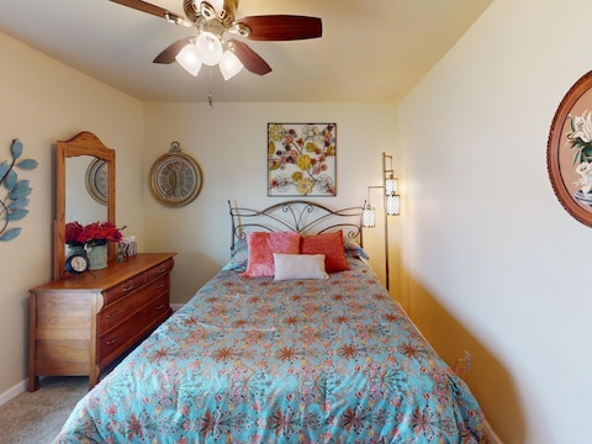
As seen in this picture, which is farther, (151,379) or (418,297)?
(418,297)

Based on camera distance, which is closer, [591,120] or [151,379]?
[591,120]

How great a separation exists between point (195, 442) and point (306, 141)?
305cm

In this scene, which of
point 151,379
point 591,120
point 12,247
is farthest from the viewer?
point 12,247

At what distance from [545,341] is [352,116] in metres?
2.98

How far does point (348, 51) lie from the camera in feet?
7.57

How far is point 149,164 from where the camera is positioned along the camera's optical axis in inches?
151

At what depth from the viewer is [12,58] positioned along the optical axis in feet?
7.77

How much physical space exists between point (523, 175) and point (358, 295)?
4.24ft

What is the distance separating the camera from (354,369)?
133 cm

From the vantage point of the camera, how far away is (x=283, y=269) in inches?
108

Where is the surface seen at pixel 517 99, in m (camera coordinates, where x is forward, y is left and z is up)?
(1.43, -1.12, 0.62)

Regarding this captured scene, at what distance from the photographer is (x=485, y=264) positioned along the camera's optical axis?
5.75 ft

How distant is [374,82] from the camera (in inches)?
115

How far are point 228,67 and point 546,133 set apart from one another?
170 cm

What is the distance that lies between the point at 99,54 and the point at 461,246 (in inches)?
125

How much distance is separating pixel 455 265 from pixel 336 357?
1.29 meters

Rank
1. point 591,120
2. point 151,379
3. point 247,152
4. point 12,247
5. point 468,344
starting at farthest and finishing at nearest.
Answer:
1. point 247,152
2. point 12,247
3. point 468,344
4. point 151,379
5. point 591,120

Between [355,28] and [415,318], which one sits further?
[415,318]

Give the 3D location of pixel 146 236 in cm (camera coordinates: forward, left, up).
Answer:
(387, 181, -17)

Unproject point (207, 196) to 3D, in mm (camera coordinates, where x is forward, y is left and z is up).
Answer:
(3757, 1043, 308)

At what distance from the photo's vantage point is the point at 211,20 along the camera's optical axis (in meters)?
1.57

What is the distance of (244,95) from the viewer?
3.40 metres
